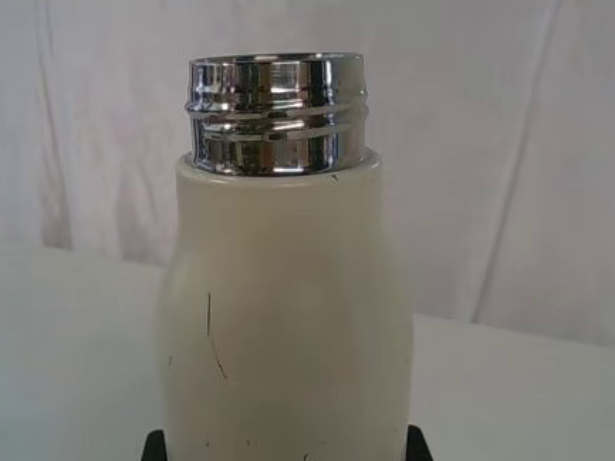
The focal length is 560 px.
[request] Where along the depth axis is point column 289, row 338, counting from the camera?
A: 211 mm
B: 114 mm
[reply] B
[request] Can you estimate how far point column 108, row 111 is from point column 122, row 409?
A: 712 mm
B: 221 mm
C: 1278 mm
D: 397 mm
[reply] D
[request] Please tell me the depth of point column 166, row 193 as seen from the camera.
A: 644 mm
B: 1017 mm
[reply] A
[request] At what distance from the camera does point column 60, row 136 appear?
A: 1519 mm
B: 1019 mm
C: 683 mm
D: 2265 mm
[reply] C
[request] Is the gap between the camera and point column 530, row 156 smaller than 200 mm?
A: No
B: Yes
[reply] A
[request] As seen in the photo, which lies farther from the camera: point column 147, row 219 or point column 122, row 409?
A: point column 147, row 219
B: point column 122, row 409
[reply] A
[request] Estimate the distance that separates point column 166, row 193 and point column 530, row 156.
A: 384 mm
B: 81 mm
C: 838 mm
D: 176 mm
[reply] A
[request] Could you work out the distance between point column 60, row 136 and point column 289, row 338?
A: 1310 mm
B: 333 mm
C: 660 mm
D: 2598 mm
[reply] C
